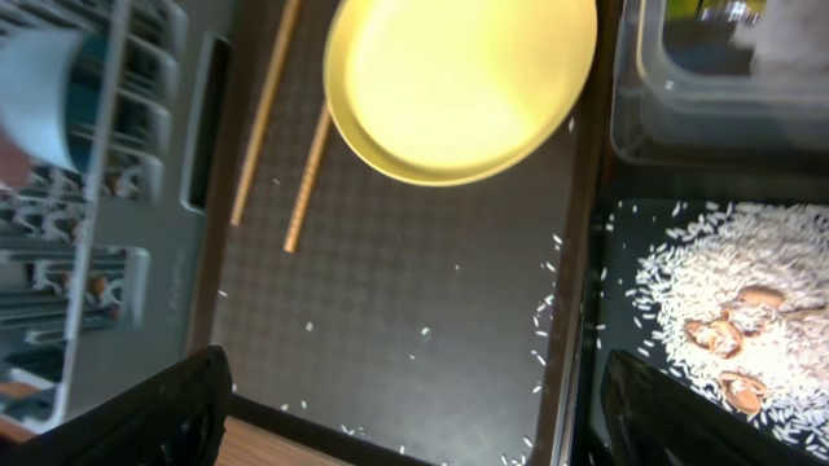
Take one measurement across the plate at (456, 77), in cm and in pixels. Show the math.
True size ≈ 17.4 cm
Opposite edges: (327, 93), (578, 93)
Size in the image = 578 − 327 = 251 px
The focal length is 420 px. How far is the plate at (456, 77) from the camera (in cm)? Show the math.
Depth = focal length × true size ÷ size in the image = 420 × 17.4 ÷ 251 = 29.1 cm
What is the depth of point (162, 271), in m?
0.332
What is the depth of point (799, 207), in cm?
21.8
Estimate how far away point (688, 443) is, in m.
0.066
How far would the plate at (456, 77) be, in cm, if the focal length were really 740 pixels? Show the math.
Depth = focal length × true size ÷ size in the image = 740 × 17.4 ÷ 251 = 51.3 cm
